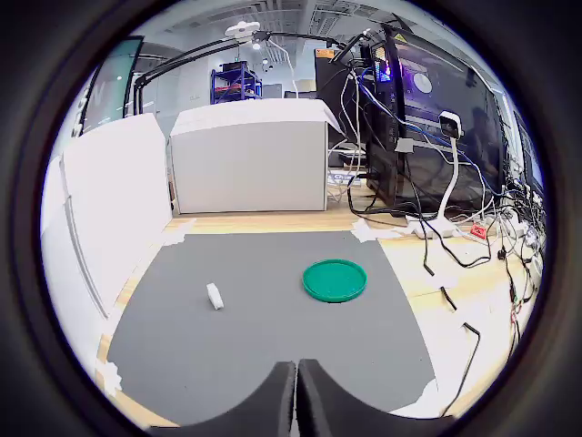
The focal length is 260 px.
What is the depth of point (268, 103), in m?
0.488
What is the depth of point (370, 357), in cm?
21.6
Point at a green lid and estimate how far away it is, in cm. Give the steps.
Pixel: (332, 279)
Edges: (303, 280), (366, 280)
Size in pixels = 366 − 303 = 63 px
Actual size ≈ 8.5 cm
Depth = focal length × actual size / size in pixels = 260 × 8.5 / 63 = 35.1 cm
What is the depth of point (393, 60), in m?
0.357
